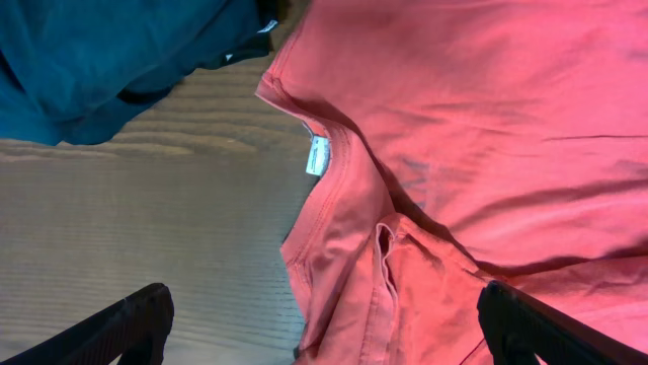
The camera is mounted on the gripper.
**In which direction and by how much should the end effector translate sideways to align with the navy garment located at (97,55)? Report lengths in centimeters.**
left: 12.6 cm

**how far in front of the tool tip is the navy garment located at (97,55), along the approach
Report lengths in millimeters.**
122 mm

